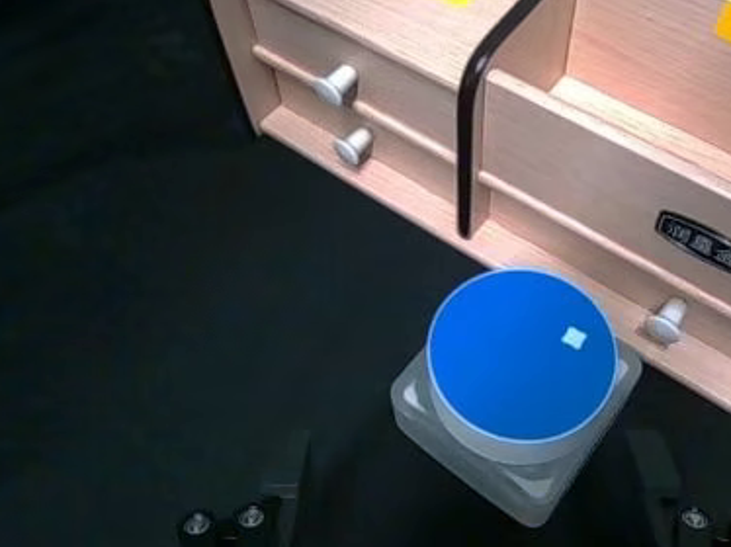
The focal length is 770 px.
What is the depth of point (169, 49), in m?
0.372
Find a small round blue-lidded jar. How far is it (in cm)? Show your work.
Location: (520, 342)
Edge pixels: (521, 270), (521, 463)
Span in pixels = 463 - 270 = 193 px
Actual span ≈ 5.5 cm
Distance = focal length * actual span / span in pixels = 770 * 5.5 / 193 = 21.9 cm
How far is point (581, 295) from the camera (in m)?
0.225
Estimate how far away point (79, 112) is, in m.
0.350
